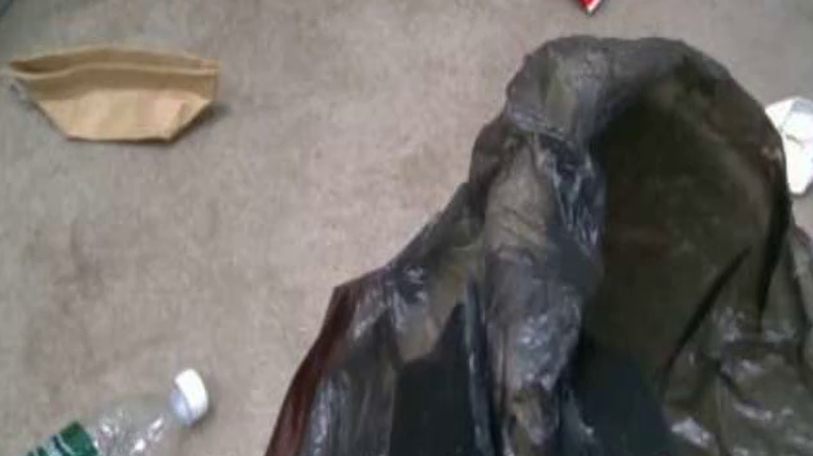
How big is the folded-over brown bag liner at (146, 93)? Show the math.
Physical size ≈ 20.4 cm
Edges: (26, 93), (215, 93)
Size in pixels = 215 - 26 = 189 px
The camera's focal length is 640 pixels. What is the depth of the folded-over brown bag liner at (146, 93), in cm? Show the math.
Distance = focal length · physical size / size in pixels = 640 · 20.4 / 189 = 69.1 cm
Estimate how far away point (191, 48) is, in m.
0.826
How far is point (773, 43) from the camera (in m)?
1.091
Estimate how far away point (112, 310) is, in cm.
60.9
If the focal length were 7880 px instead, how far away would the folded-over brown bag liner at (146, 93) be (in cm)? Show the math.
Distance = focal length · physical size / size in pixels = 7880 · 20.4 / 189 = 850.5 cm
